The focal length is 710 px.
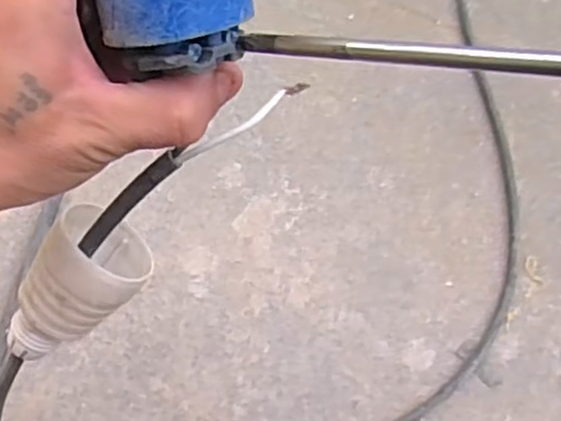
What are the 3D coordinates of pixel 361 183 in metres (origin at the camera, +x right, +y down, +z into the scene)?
(0.072, -0.025, 0.654)

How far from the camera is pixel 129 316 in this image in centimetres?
61.8

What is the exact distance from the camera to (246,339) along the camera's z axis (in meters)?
0.629

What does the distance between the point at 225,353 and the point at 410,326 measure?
16.5cm

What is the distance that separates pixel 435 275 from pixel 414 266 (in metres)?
0.019

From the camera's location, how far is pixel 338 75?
0.675 metres

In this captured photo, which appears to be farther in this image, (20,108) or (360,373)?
(360,373)

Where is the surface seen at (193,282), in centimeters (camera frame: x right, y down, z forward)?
(-7.8, 6.4, 63.0)

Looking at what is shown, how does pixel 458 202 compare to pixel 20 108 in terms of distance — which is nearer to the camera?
pixel 20 108

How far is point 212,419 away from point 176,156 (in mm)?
399

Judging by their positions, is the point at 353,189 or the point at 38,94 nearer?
the point at 38,94

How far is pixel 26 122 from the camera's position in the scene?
21.1 centimetres

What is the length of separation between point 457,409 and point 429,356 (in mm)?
49

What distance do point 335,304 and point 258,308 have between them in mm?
68

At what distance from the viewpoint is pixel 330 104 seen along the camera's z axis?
2.180ft

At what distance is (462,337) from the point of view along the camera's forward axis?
64.0cm

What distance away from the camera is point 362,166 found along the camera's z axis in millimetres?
660

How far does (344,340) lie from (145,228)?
203mm

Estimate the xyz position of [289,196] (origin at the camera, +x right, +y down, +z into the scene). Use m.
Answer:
(0.007, -0.013, 0.651)

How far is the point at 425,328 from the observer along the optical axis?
2.102 ft

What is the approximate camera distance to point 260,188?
0.650 meters
